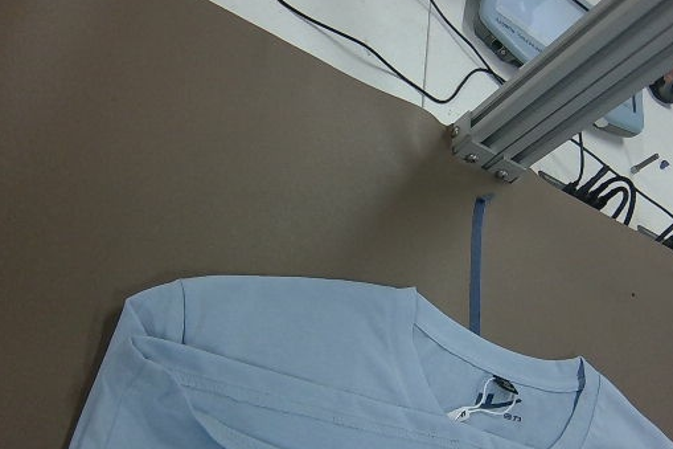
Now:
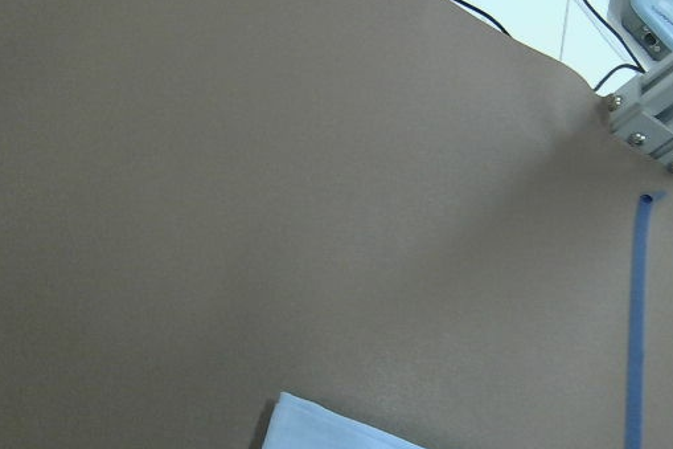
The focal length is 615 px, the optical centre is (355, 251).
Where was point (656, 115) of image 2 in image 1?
[481, 142]
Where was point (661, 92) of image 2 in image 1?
[484, 125]
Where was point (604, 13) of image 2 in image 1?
[459, 25]
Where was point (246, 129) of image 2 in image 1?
[196, 194]
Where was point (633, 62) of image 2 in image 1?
[484, 66]
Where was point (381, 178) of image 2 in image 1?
[291, 214]
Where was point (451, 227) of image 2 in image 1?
[342, 243]
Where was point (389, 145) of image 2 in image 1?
[294, 189]
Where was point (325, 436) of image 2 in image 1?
[273, 393]
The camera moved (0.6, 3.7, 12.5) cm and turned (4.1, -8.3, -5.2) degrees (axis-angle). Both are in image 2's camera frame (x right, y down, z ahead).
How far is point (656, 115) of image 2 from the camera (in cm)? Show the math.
Match in image 1: (481, 142)
Lens distortion: small
With the camera's turn undone = (481, 142) rotated by (-4.1, 8.3, 5.2) degrees = (583, 200)
Disparity in y = 200 - 115 = 85 px
Pixels from centre = 200 - 251 = -51 px
Depth = (focal length * move down - pixels from centre * move ahead) / disparity = (615 * 3.7 - (-51) * 12.5) / 85 = (2275.5 - (-637.5)) / 85 = 2913 / 85 = 34.3 cm
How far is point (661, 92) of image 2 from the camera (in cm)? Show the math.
Match in image 1: (484, 125)
Lens distortion: small
With the camera's turn undone = (484, 125) rotated by (-4.1, 8.3, 5.2) degrees = (588, 183)
Disparity in y = 183 - 92 = 91 px
Pixels from centre = 183 - 251 = -68 px
Depth = (focal length * move down - pixels from centre * move ahead) / disparity = (615 * 3.7 - (-68) * 12.5) / 91 = (2275.5 - (-850)) / 91 = 3125.5 / 91 = 34.3 cm
